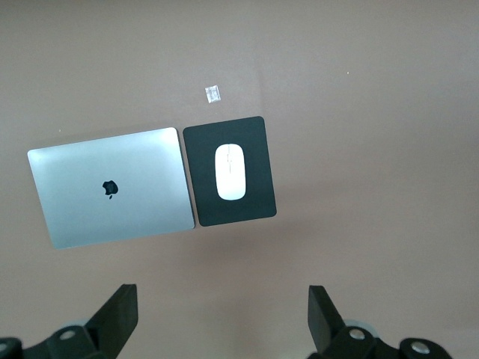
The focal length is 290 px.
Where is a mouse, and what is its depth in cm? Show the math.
Pixel: (231, 172)
Edges: (228, 144), (232, 200)
Span in pixels = √((232 - 228)² + (200 - 144)²) = 56 px
Actual span ≈ 11.1 cm
Distance from the camera = focal length × actual span / span in pixels = 290 × 11.1 / 56 = 57.5 cm
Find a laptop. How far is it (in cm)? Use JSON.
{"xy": [111, 186], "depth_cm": 58.8}
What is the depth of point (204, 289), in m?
0.636
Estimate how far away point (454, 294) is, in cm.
64.1
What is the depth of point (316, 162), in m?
0.590
